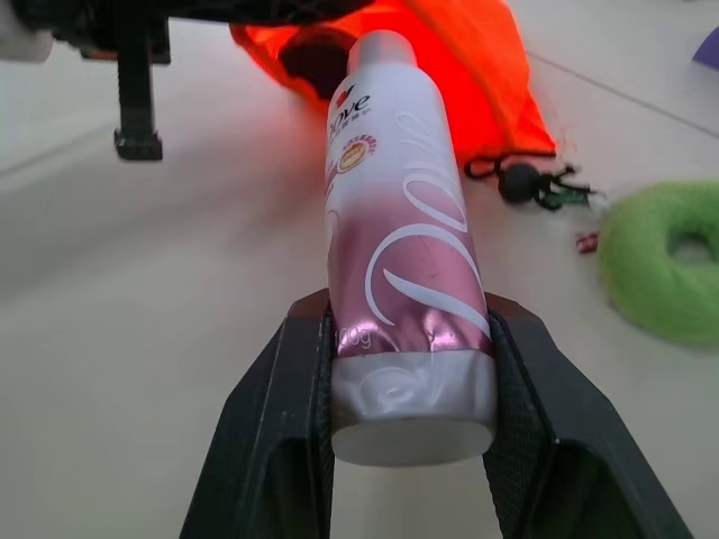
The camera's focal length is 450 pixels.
Question: The white tube at 400,271: more than 4 cm from the lens or not?
A. No
B. Yes
Answer: B

Question: Estimate how far the spot at 401,254 lies from the spot at 434,113 in the physical scene.
A. 6 cm
B. 3 cm
C. 13 cm
Answer: A

Question: Is it more than 10 cm from the camera to the spot at 274,66?
A. Yes
B. No
Answer: A

Question: What's farther from the viewpoint: the spot at 348,240 or the spot at 691,328?
A. the spot at 691,328
B. the spot at 348,240
Answer: A

Question: Looking at this photo, what's the depth of the spot at 698,62?
A. 26 cm
B. 6 cm
C. 57 cm
D. 12 cm
Answer: A

Question: what depth is the spot at 401,254 at
A. 2 cm
B. 4 cm
C. 8 cm
Answer: C

